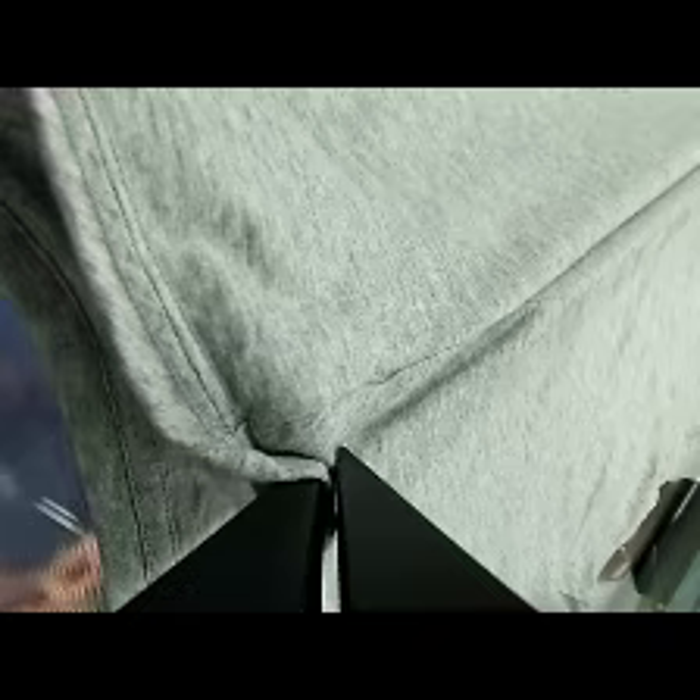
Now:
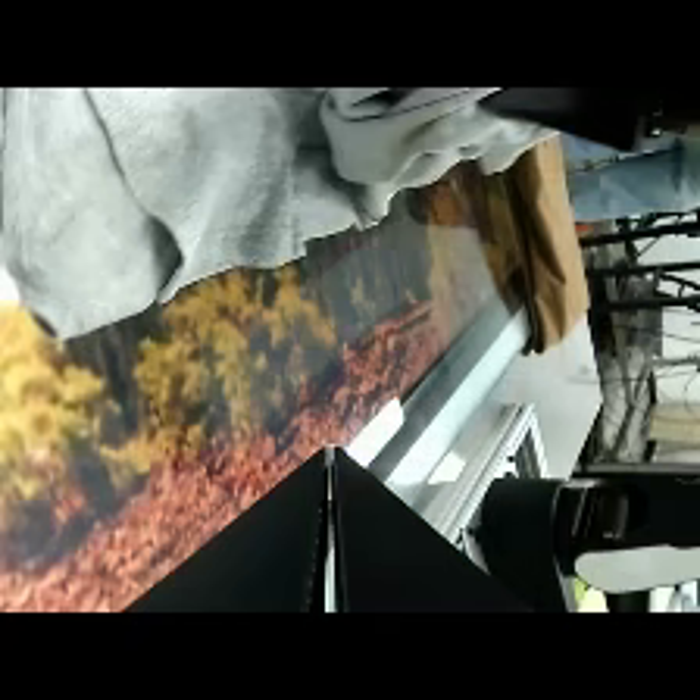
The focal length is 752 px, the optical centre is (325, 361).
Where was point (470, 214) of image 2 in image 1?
out of view
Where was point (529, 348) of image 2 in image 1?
out of view
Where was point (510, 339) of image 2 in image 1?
out of view
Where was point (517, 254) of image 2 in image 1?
out of view
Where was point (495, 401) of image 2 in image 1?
out of view
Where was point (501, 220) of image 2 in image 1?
out of view
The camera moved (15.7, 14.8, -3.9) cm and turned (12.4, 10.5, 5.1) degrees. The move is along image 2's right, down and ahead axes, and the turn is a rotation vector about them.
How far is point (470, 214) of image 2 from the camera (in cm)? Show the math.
Same point in image 1: out of view, so can't triangulate
Depth by eye ≈ 82.6 cm
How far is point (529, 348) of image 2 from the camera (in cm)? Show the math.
Same point in image 1: out of view, so can't triangulate
Depth by eye ≈ 95.9 cm
